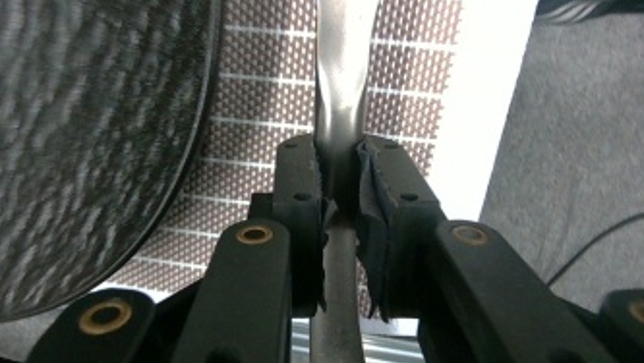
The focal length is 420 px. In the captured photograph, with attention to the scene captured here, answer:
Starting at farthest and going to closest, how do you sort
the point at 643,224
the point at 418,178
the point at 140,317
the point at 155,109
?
the point at 643,224, the point at 155,109, the point at 418,178, the point at 140,317

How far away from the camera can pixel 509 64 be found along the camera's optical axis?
0.116 metres

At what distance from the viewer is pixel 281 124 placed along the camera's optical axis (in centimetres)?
12.5

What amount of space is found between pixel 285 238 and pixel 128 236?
0.072 m

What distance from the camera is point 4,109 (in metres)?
0.117

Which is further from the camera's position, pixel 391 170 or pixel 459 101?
pixel 459 101

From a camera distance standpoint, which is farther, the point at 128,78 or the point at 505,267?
the point at 128,78

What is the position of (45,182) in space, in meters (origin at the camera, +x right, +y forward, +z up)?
(-0.083, 0.123, 0.000)

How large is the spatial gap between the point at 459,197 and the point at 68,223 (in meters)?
0.121

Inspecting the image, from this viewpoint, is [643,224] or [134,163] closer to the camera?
[134,163]

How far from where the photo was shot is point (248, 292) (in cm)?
6.3

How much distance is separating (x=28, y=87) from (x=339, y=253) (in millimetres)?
98

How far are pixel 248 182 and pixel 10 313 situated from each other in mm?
95

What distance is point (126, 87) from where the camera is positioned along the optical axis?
0.364ft

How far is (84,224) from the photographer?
0.125 meters

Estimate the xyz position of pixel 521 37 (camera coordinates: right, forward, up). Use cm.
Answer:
(5.3, 11.4, 3.9)

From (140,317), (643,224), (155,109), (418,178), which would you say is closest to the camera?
(140,317)

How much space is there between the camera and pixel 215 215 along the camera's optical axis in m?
0.137

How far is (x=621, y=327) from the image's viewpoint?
61mm

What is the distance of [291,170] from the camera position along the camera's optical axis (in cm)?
9.5

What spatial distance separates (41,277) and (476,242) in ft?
0.438

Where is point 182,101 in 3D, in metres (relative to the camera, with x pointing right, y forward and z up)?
(-0.037, 0.110, 0.021)

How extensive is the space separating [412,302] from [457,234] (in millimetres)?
19
